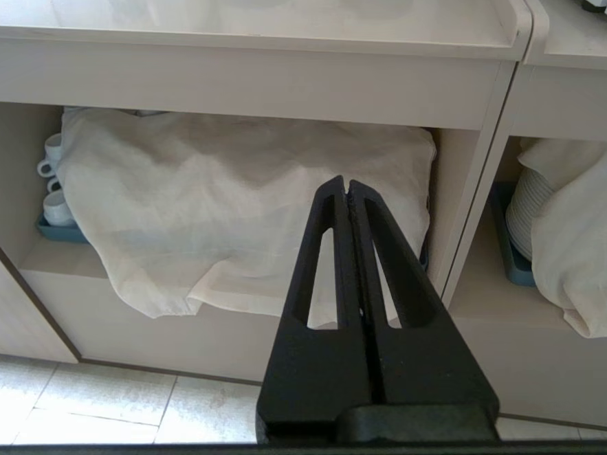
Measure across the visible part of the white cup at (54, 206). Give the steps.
Physical size ~ 7.3 cm
Endpoints: (50, 193), (62, 226)
Size in pixels = sqrt((62 - 50)**2 + (226 - 193)**2) = 35 px
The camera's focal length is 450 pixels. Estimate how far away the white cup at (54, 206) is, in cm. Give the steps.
Distance = focal length * physical size / size in pixels = 450 * 7.3 / 35 = 93.9 cm
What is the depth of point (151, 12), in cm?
53.5
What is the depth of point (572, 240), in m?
0.73
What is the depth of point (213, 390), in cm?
110.5
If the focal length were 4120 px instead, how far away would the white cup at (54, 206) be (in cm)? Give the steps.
Distance = focal length * physical size / size in pixels = 4120 * 7.3 / 35 = 859.3 cm
